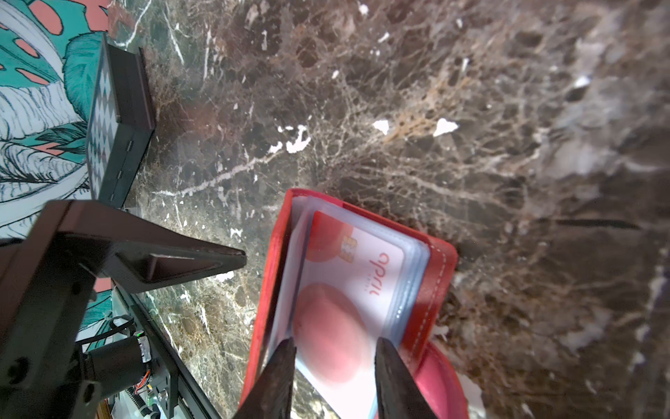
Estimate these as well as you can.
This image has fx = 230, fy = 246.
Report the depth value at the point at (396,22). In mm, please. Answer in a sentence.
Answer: The point at (396,22) appears at a camera distance of 104 millimeters.
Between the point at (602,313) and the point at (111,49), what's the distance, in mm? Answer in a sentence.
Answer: In the real scene, the point at (602,313) and the point at (111,49) are separated by 495 millimeters, point to point.
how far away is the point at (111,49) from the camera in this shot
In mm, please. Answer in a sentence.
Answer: The distance between the camera and the point at (111,49) comes out to 306 millimeters.
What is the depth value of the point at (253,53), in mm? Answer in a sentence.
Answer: Relative to the camera, the point at (253,53) sits at a depth of 170 millimeters.
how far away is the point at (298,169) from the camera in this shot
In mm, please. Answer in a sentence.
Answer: From where the picture was taken, the point at (298,169) is about 147 millimeters away.
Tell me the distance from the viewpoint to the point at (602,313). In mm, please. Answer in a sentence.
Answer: The point at (602,313) sits 70 millimeters from the camera.
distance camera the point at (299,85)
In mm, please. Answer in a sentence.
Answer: In camera coordinates, the point at (299,85) has a depth of 143 millimeters.
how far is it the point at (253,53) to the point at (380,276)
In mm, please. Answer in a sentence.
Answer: The point at (253,53) and the point at (380,276) are 171 millimeters apart.
